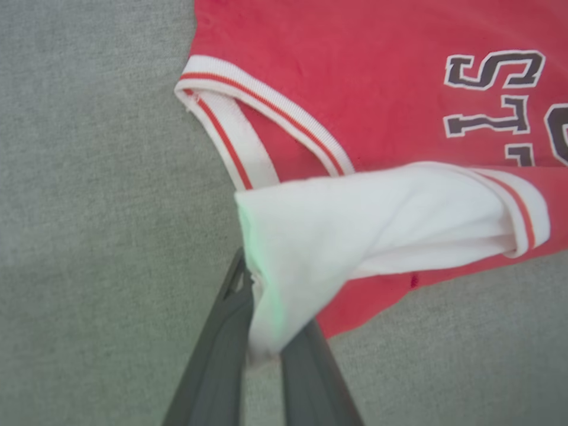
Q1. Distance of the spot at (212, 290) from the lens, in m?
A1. 0.143 m

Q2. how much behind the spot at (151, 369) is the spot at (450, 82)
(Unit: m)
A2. 0.033 m

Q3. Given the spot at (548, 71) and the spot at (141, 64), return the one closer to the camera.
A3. the spot at (141, 64)

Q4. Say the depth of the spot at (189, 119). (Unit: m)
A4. 0.149 m

